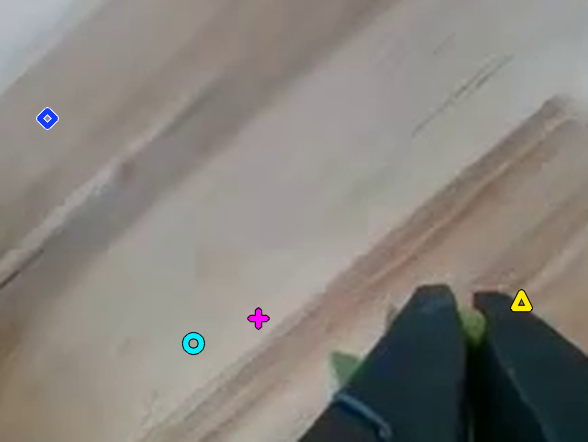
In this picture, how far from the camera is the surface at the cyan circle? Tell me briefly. Roughly 17.3 centimeters.
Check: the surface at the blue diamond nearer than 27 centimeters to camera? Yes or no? Yes.
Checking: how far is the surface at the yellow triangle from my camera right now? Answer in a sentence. I'd estimate 16.2 centimeters.
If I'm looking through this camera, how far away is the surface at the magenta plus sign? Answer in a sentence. It's 17.0 centimeters away.
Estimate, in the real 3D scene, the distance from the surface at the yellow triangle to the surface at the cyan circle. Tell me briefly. roughly 6.3 centimeters
